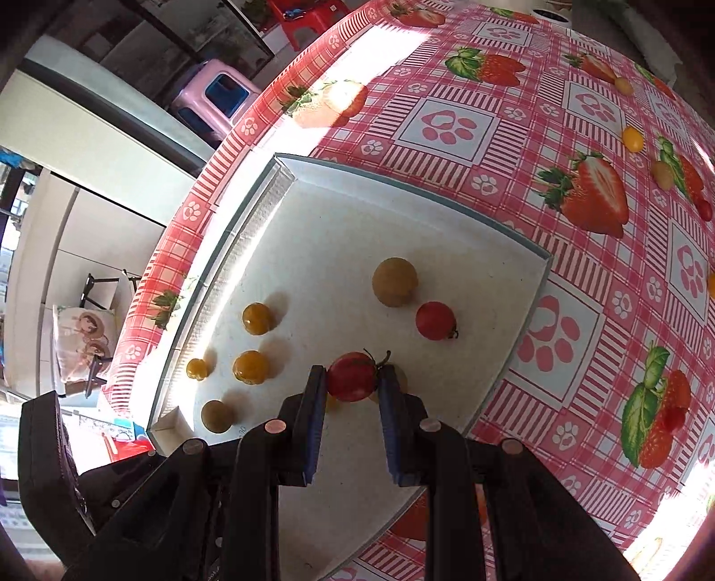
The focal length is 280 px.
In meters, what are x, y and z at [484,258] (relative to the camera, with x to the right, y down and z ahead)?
(0.083, -0.029, 0.155)

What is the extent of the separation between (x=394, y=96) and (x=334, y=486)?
335 millimetres

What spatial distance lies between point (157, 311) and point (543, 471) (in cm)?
29.6

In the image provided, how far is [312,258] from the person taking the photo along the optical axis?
0.650 ft

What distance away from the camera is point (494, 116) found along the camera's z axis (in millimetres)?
170

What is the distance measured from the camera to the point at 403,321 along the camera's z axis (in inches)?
6.52

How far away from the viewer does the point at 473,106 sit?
0.587 ft

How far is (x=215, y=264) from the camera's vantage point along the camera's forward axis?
7.93 inches

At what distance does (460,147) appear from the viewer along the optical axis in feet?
0.581

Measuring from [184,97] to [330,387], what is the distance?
4.650 feet

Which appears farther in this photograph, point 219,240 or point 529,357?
point 219,240

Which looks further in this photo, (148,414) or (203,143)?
(203,143)

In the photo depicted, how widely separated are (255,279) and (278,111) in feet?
0.555

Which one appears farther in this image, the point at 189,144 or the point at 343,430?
the point at 189,144

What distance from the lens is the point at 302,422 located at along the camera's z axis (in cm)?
8.2

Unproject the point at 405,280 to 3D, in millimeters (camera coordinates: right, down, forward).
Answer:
(31, -14, 150)

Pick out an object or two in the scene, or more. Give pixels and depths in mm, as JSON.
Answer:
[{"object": "red tomato", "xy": [351, 375], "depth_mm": 118}]

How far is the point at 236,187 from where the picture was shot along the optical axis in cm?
22.4
